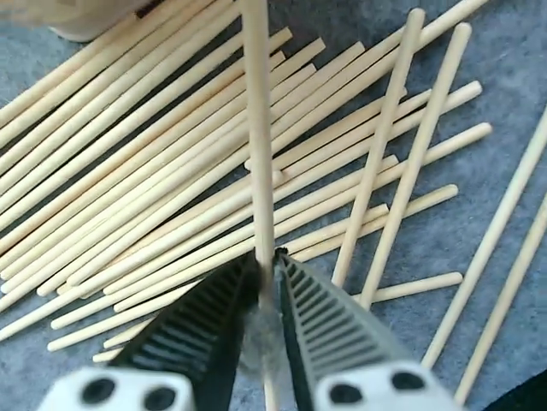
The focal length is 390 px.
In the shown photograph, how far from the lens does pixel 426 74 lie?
0.153m

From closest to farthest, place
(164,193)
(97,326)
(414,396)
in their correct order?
1. (414,396)
2. (164,193)
3. (97,326)

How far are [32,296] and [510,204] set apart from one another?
236 millimetres

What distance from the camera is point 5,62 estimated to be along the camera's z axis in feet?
0.548

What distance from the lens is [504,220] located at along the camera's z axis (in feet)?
0.544

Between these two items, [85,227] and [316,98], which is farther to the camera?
[85,227]

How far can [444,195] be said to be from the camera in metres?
0.165

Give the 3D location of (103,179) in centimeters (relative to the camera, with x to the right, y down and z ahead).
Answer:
(-7.8, -1.2, 17.7)

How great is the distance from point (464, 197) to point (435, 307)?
2.20 inches

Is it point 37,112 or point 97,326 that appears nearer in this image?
point 37,112

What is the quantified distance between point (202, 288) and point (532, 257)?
147mm

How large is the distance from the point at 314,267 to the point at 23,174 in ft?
0.468

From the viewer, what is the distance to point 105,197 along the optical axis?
0.179 metres

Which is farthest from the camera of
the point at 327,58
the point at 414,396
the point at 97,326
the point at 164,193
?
the point at 97,326

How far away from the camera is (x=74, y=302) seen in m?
0.202

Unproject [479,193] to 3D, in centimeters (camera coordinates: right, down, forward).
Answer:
(8.9, -0.5, 16.7)

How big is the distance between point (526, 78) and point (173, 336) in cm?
15.8

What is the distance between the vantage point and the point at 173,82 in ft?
0.526

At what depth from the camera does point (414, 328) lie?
0.625ft

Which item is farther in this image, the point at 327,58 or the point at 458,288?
the point at 458,288

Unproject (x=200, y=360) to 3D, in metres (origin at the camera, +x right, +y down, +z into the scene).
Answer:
(-0.016, 0.034, 0.087)

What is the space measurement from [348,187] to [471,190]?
0.172ft

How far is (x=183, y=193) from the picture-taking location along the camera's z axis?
0.174 m
